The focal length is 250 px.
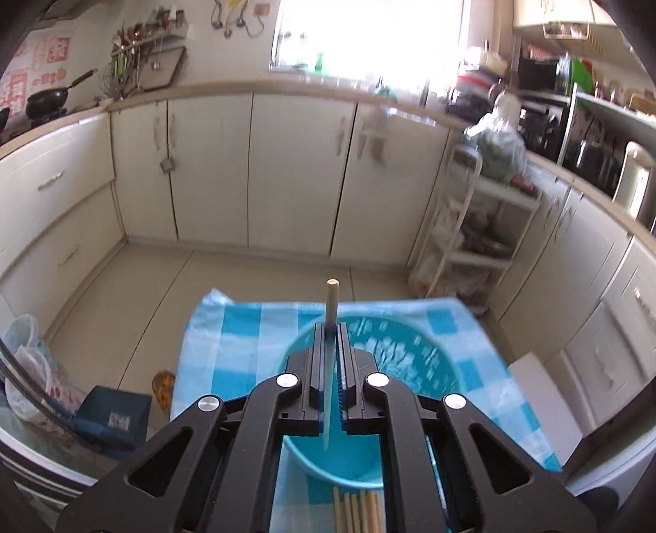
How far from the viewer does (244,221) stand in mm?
1026

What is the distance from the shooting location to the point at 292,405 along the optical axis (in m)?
0.070

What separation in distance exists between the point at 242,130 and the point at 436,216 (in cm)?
81.1

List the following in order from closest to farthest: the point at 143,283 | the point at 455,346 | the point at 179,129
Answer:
the point at 455,346 < the point at 179,129 < the point at 143,283

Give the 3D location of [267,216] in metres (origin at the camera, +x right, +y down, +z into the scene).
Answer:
(-0.243, -0.206, 1.013)

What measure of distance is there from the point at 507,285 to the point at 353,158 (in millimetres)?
828

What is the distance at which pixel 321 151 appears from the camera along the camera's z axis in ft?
2.787

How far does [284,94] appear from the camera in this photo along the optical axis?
2.364 feet

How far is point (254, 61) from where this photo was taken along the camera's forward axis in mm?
993

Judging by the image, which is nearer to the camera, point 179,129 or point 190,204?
point 179,129

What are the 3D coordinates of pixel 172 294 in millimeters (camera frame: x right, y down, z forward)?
(-630, 115, 894)

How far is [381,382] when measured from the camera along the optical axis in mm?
74

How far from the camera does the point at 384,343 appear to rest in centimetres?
20.2

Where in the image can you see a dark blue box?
(115,418)

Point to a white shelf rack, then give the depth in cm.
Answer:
(476,230), 83.3 cm

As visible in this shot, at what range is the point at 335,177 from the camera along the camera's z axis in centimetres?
90.7

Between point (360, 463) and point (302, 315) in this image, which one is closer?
point (360, 463)

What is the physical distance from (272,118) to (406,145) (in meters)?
0.473

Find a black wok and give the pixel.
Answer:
(49, 99)

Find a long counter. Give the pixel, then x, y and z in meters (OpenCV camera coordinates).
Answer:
[205,88], at (-0.441, -0.650, 0.675)

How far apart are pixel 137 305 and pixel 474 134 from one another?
1.397 m
